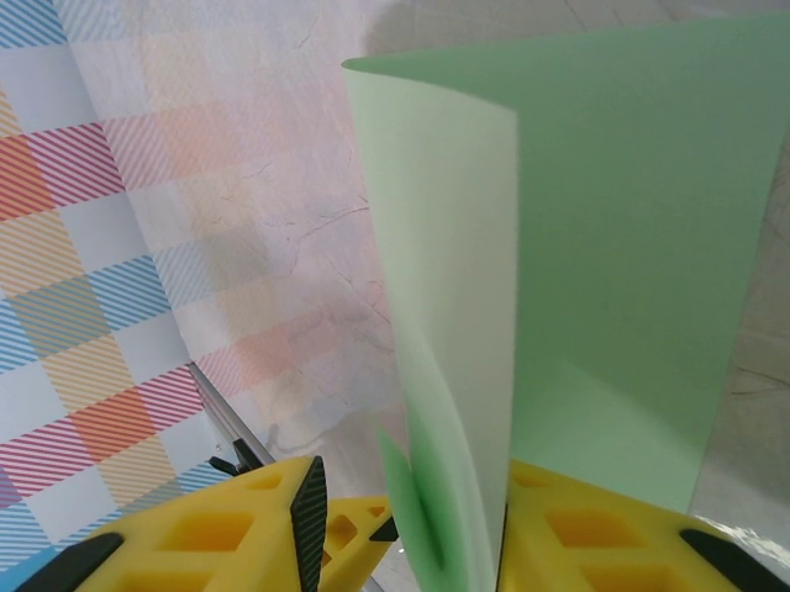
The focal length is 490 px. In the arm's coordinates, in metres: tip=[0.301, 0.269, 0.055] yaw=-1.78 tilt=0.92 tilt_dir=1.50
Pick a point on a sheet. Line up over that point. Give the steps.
Sheet: at (619, 247)
Spot straight below the gripper: (535, 386)
Offset right in the image ≈ 0.011 m
Offset up in the image ≈ 0.040 m
Image right, in the arm's axes = (cos(yaw), sin(yaw)) = (cos(-1.78), sin(-1.78)) = (-0.208, -0.978)
Image up, in the arm's axes = (-sin(yaw), cos(yaw)) = (0.978, -0.208)
Move = offset right · image right + offset up · image up = 0.011 · (-0.208, -0.978) + 0.040 · (0.978, -0.208) = (0.037, -0.019) m
New position = tip + move = (0.301, 0.269) + (0.037, -0.019) = (0.338, 0.250) m
Distance to move = √(0.037² + (-0.019)²) = 0.042 m
Lined up before the move (within 0.02 m)? 0.042 ≥ 0.02, so no
